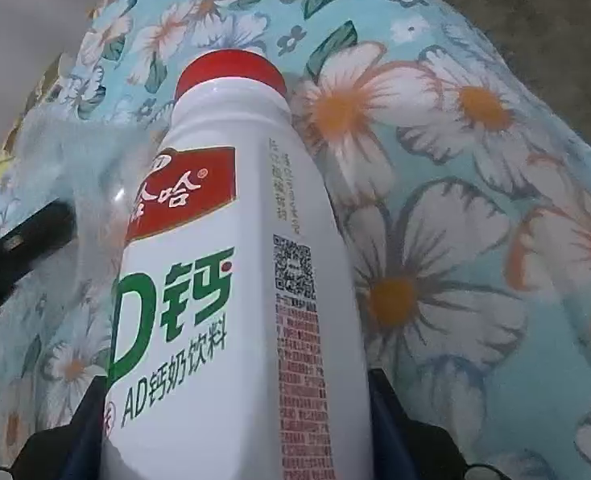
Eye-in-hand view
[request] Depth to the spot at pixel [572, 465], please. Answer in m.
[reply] 0.087 m
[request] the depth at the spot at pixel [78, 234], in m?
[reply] 0.271 m
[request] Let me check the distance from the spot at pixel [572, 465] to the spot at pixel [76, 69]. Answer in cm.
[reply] 44.1 cm
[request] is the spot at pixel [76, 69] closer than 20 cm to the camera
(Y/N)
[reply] N
